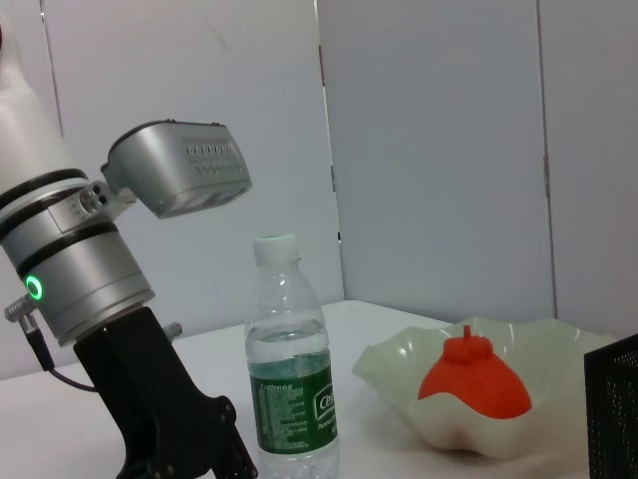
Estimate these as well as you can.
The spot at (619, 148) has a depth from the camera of 23.8 in.
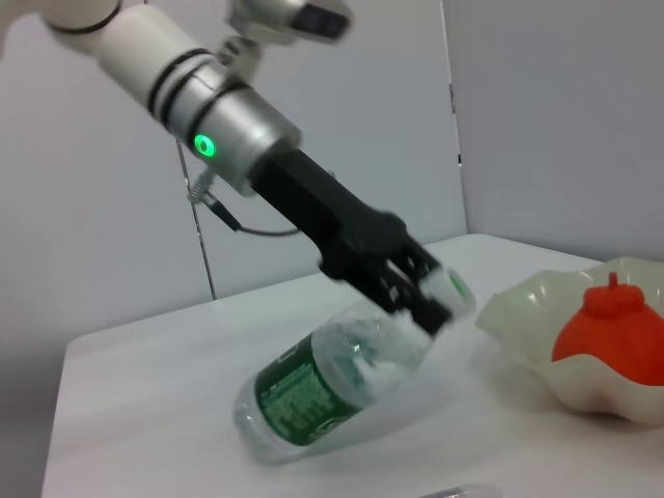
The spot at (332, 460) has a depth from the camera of 16.5 in.
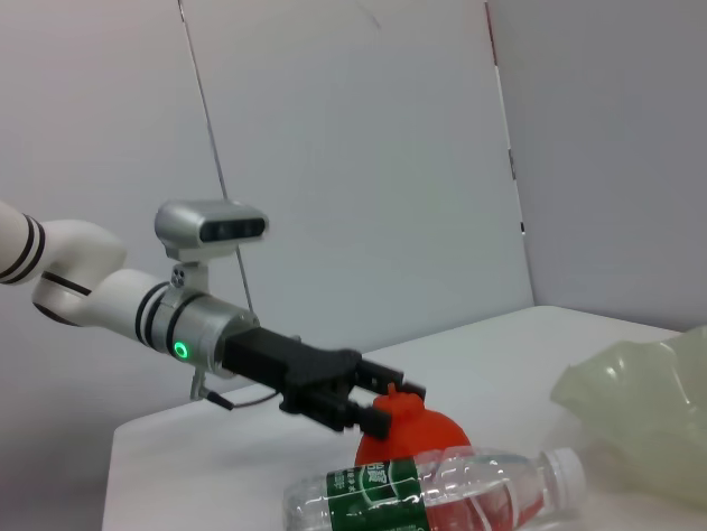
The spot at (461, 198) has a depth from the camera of 36.9 in.
